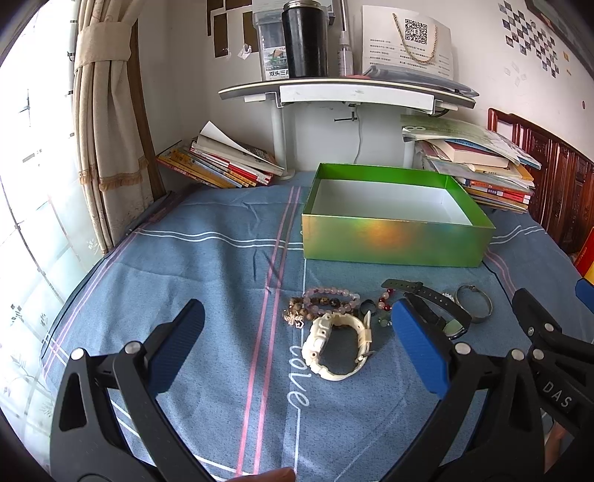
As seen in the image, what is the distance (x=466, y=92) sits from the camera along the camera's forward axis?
0.906ft

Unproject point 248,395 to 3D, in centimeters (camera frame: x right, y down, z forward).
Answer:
(-4.4, 14.5, 16.5)

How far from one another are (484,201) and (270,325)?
0.522 meters

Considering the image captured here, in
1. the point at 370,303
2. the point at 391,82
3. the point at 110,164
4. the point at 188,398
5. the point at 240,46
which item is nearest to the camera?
the point at 188,398

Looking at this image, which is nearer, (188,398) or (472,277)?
(188,398)

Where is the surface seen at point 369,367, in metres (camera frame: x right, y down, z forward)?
(0.069, 0.126, 0.183)

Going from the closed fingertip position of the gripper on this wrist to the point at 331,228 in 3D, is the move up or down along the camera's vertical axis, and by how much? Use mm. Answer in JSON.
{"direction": "up", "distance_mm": 43}

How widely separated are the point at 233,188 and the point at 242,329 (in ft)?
1.258

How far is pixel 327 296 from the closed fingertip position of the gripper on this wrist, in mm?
143

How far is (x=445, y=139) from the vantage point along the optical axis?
1.143 ft

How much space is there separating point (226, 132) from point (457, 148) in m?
0.601

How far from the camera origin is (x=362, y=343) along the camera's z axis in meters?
0.187

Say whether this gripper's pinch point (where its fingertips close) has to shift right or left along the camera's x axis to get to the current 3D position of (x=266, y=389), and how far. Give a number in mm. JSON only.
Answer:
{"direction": "left", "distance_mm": 27}

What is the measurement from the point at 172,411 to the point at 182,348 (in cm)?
15.3

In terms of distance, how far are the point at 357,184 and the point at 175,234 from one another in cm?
37.4

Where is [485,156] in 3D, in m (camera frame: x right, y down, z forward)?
(0.384, -0.162, 0.326)

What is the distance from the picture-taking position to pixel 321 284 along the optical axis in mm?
280

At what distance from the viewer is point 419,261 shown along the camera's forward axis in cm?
28.3

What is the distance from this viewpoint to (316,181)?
38.4 centimetres

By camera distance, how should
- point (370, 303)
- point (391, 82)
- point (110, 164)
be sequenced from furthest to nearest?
point (110, 164), point (391, 82), point (370, 303)

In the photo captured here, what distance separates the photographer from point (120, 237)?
1.274ft

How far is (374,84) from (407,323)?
0.334m

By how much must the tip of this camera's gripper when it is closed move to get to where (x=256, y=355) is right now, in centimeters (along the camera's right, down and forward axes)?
(-3.9, 8.4, 7.2)

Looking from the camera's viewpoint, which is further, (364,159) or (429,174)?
(364,159)

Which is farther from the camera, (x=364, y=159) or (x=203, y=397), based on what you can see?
(x=364, y=159)

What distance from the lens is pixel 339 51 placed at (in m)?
0.358

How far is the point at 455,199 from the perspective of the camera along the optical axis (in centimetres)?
35.7
